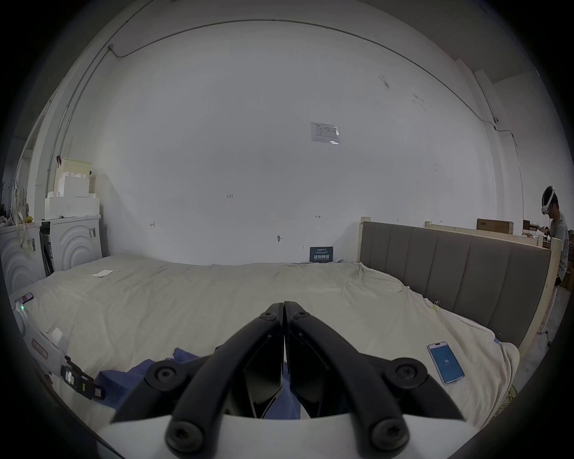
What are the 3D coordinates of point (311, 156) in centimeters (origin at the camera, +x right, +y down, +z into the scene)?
(16.8, -52.1, 112.2)

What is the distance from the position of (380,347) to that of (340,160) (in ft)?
3.821

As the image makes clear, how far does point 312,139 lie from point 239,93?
689 millimetres

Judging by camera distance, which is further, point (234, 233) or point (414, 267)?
point (234, 233)

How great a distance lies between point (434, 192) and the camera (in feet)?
4.214

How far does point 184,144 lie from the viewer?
3.295 ft

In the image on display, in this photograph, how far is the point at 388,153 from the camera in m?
1.187

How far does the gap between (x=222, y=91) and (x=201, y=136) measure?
42.5cm

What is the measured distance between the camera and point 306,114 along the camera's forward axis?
1083 millimetres

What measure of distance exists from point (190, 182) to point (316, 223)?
0.943m

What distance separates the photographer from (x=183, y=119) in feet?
3.196

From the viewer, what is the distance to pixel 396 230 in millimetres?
750

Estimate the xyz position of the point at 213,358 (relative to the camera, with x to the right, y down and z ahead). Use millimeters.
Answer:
(-29, 50, 50)

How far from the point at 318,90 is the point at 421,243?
133.1 cm

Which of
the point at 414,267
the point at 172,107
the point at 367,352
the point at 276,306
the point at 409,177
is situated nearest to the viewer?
the point at 276,306

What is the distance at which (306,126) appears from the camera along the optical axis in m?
1.095

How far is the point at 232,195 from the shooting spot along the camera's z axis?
1.090 metres

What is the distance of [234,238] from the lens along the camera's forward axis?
1118mm

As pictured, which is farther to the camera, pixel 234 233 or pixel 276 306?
pixel 234 233

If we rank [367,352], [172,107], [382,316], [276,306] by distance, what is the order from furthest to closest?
[172,107] > [382,316] > [367,352] > [276,306]

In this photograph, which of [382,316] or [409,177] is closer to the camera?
[382,316]

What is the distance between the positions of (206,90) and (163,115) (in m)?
0.406

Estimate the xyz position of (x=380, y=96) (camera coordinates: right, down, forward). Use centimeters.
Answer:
(88.8, -126.7, 112.4)
